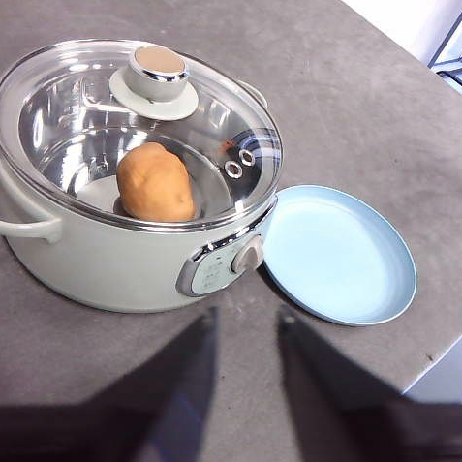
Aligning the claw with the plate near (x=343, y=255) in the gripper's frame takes 11.5 cm to the right and 14.2 cm down.
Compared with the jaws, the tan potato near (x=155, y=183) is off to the left.
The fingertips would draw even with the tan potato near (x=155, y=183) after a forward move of 25.3 cm.
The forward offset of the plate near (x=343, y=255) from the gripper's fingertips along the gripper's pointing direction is 37.4 cm.
